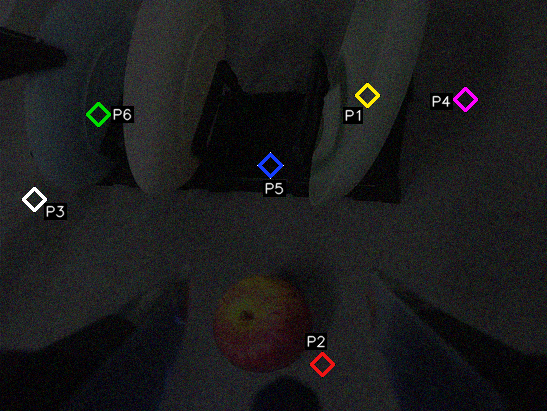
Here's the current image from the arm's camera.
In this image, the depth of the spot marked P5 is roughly 15.6 inches.
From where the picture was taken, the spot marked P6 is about 14.8 inches away.
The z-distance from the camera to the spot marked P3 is 20.7 inches.
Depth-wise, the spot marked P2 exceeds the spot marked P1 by 4.4 inches.
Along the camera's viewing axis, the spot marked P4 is 13.8 inches out.
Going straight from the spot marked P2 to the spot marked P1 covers 8.5 inches.
